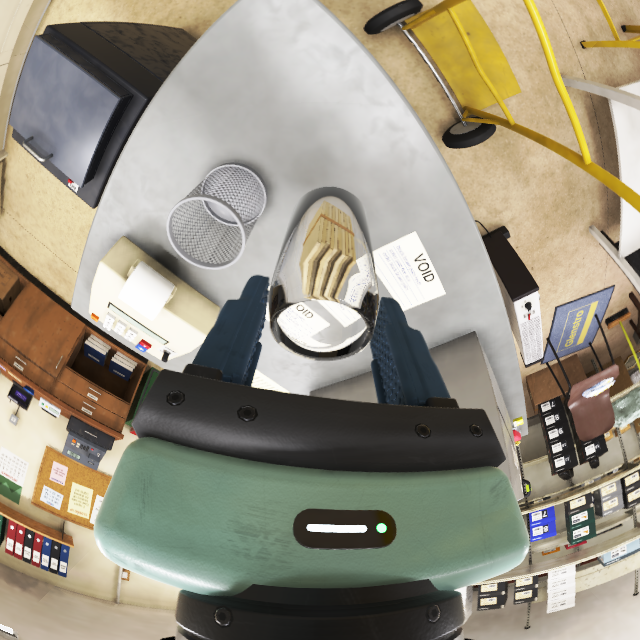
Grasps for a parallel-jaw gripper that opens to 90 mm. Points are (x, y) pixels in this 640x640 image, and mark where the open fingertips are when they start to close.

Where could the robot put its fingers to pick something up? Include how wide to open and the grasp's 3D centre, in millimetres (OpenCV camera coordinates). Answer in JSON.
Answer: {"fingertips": [[180, 196], [250, 244]], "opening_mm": 90, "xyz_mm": [-105, -100, 253]}

